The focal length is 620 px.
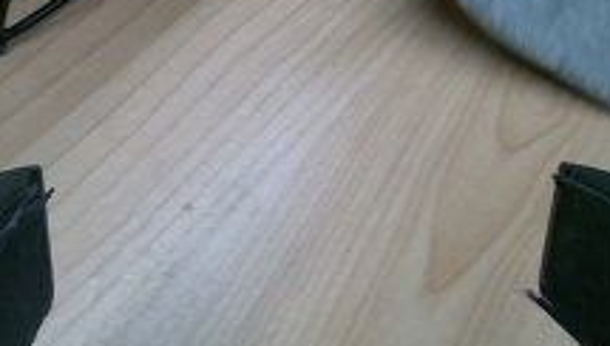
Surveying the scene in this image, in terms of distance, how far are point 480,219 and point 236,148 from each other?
0.074m

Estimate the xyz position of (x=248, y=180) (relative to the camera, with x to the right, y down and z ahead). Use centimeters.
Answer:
(-1.6, 0.2, 17.4)

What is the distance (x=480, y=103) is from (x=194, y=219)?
4.09 inches

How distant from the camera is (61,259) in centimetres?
15.0

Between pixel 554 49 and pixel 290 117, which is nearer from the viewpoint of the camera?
pixel 290 117

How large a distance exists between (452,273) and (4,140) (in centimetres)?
12.9

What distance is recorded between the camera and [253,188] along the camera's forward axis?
0.569 ft

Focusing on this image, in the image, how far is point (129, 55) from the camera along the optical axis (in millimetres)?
185

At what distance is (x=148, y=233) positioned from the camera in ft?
0.523

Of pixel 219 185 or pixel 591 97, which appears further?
pixel 591 97

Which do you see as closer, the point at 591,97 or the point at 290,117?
the point at 290,117

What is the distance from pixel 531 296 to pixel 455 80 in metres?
0.073

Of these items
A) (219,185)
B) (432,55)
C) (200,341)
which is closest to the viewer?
(200,341)

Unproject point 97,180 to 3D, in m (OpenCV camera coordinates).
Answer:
(-0.057, 0.002, 0.163)

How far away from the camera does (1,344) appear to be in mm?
75

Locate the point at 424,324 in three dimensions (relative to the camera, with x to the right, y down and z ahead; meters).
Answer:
(0.031, 0.040, 0.167)

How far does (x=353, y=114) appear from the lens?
0.637 ft

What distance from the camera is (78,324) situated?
0.144 m

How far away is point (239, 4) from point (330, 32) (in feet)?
0.105

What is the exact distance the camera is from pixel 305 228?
172 mm

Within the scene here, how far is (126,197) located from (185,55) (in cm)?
5.3

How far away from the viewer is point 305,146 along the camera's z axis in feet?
0.605

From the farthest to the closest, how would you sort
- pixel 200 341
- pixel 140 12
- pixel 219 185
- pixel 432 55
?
1. pixel 432 55
2. pixel 140 12
3. pixel 219 185
4. pixel 200 341
